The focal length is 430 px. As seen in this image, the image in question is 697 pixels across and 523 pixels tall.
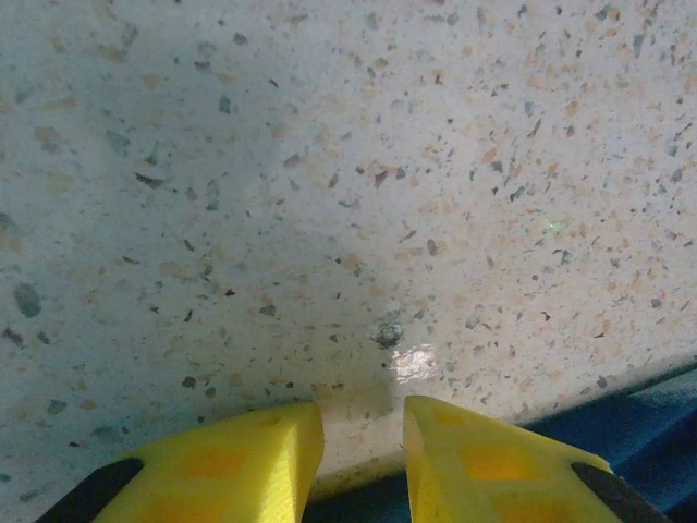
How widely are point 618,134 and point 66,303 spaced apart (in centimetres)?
11.5

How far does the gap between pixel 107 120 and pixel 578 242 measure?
3.91 inches

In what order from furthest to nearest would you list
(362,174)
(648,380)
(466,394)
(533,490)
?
(648,380)
(466,394)
(362,174)
(533,490)

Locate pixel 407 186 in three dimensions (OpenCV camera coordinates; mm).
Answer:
(11, -14, 81)

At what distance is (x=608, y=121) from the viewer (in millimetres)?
92

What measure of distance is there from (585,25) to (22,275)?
0.362ft

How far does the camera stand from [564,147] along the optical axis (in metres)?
0.090

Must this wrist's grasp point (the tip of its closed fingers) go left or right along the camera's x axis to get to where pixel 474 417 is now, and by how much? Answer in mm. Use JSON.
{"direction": "right", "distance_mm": 22}

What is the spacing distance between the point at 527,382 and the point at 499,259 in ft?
0.122

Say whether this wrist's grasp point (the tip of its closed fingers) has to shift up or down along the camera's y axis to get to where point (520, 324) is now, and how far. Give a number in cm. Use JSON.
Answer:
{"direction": "up", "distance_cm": 1.9}

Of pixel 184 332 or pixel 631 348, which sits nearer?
pixel 184 332

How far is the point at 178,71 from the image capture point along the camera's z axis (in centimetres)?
6.3

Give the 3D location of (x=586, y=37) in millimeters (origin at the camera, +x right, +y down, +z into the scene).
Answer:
(48, -45, 84)

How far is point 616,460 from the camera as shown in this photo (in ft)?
0.358

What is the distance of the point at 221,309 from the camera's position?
0.077 m

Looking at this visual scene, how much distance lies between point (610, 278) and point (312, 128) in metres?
0.085

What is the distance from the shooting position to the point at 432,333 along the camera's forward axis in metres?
0.094

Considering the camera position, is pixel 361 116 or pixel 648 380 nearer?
pixel 361 116

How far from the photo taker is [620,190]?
0.325ft

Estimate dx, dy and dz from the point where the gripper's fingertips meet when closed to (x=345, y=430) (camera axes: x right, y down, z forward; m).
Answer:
(-0.002, 0.004, 0.001)

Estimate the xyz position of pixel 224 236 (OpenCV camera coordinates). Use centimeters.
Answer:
(-2.1, -0.4, 7.3)

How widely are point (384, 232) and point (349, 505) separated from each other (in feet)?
0.211

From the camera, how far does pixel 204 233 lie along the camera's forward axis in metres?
0.072

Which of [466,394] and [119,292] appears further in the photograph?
[466,394]

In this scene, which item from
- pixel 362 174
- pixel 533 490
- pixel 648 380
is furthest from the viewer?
pixel 648 380

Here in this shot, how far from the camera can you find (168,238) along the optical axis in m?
0.070

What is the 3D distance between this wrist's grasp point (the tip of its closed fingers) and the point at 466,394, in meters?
0.029
